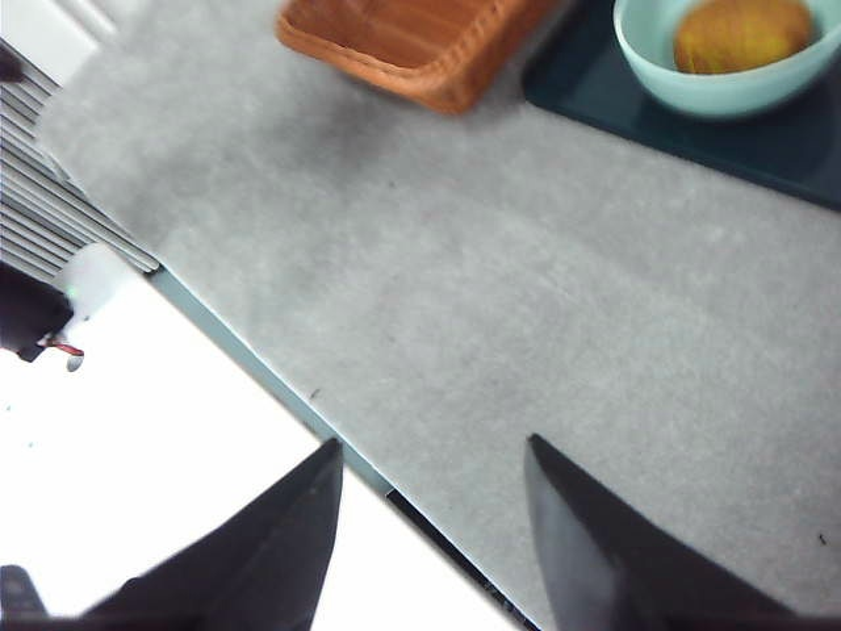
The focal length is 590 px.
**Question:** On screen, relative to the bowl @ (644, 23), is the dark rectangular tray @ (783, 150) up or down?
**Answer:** down

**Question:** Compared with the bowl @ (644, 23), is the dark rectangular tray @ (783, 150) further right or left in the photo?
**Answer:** right

